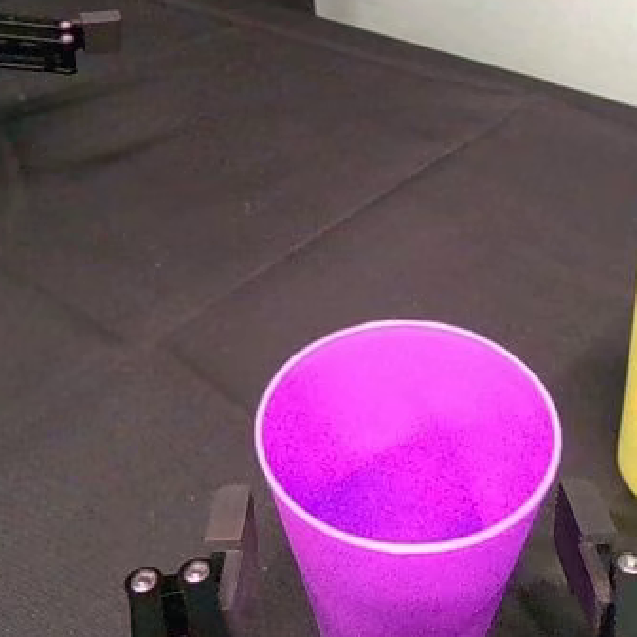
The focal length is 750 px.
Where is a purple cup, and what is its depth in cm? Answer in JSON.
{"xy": [408, 438], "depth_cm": 20.1}
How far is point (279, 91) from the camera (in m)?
0.504
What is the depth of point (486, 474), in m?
0.193
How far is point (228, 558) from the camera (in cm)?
15.6
